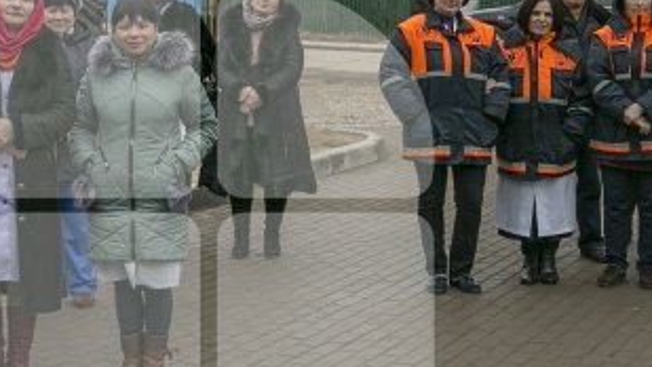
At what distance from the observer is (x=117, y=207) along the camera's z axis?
6923 mm

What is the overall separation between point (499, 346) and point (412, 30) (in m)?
2.22

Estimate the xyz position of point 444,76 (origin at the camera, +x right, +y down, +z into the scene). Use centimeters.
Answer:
(70, -64, 956)

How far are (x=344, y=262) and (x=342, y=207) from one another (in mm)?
2386

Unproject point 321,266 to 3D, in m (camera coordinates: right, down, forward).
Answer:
(-0.03, 0.54, 10.32)

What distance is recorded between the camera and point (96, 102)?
274 inches

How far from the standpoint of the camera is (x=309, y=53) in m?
29.8

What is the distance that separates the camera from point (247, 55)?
10394 mm

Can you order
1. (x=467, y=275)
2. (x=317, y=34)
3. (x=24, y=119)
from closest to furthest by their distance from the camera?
1. (x=24, y=119)
2. (x=467, y=275)
3. (x=317, y=34)

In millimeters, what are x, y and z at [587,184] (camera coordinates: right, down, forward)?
(1718, 8, 10587)

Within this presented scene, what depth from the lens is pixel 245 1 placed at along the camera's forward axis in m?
10.5

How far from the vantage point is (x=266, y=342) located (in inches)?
324

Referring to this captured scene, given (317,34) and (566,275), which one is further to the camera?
(317,34)

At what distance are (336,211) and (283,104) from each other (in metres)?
2.21

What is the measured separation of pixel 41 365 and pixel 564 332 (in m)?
2.88

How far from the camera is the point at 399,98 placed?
9.60m

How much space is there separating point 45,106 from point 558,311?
3.69 m

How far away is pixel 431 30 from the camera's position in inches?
378

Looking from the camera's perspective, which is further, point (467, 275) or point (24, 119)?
point (467, 275)

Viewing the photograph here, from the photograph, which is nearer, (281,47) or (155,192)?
(155,192)

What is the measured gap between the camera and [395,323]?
8.75 meters

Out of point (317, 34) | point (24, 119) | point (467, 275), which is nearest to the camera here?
point (24, 119)

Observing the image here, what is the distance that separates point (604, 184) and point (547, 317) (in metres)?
1.28
